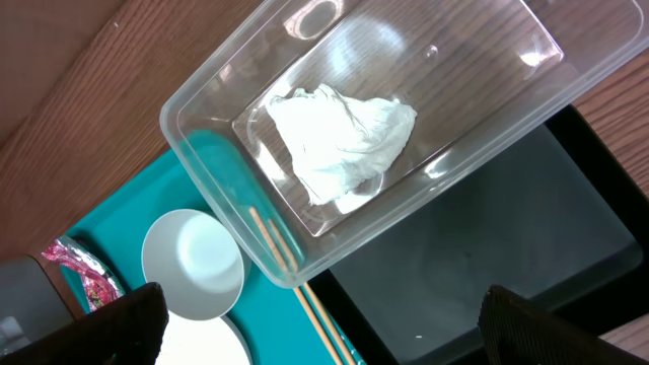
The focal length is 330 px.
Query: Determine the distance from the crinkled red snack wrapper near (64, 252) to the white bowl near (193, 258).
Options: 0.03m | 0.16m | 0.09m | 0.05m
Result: 0.16m
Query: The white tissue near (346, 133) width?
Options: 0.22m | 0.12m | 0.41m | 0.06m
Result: 0.12m
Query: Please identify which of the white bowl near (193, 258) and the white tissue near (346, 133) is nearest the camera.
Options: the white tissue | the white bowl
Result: the white tissue
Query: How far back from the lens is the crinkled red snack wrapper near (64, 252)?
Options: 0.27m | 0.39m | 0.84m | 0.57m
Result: 0.39m
